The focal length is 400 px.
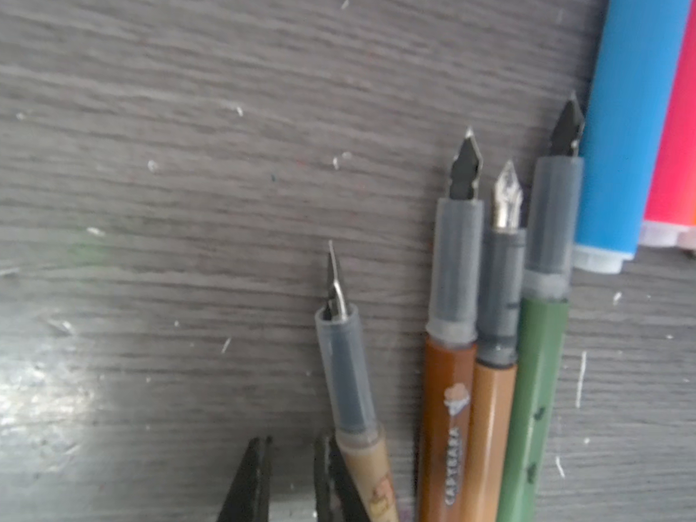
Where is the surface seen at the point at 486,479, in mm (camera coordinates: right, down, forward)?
(34, 51, 109)

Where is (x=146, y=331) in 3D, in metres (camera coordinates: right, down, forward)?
(-0.045, 0.014, 0.083)

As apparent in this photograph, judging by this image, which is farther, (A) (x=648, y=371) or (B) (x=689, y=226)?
(A) (x=648, y=371)

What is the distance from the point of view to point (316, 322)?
0.091 metres

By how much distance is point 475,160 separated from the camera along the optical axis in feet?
0.314

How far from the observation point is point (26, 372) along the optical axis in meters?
0.076

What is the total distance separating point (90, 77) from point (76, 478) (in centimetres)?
8.1

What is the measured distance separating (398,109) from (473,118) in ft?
0.067

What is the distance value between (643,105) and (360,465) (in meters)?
0.102

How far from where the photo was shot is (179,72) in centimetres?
7.4

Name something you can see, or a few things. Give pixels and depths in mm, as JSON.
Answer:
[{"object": "tan pen", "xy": [358, 424], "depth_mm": 93}]

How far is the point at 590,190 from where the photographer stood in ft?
0.344

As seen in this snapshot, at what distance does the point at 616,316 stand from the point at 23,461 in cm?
15.8

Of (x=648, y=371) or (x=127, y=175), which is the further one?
(x=648, y=371)

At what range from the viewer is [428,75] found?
0.093 m

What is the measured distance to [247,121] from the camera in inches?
3.19

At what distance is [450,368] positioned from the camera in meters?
0.099

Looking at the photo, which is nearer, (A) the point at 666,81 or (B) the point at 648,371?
(A) the point at 666,81
